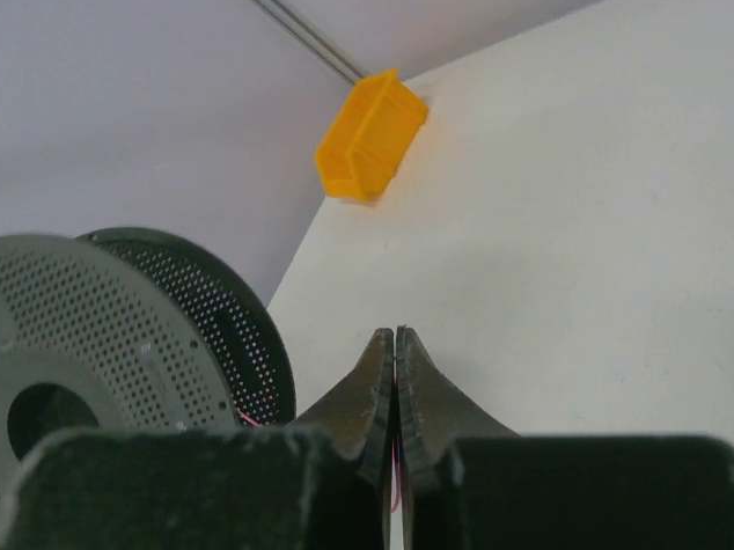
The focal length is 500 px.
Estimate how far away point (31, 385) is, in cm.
23.8
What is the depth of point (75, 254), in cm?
22.1
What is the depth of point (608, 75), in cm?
47.7
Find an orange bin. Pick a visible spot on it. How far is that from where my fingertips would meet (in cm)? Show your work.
Where the fingertips would meet: pixel (397, 336), depth ≈ 14.9 cm
Orange bin: pixel (381, 116), depth ≈ 67.5 cm
Forward = object depth - fingertip depth = 67.5 - 14.9 = 52.6 cm
Right of the fingertips ≈ -2.6 cm
Down from the fingertips ≈ -23.4 cm
Distance = √(forward² + right² + down²) = √(52.6² + (-2.6)² + (-23.4)²) = 57.6 cm
